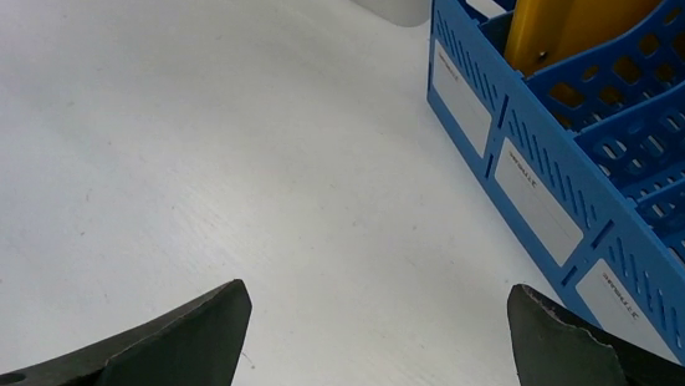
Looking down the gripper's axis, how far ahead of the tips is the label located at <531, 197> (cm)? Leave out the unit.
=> 15.4
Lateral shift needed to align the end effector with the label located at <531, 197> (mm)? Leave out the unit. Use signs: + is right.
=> +97
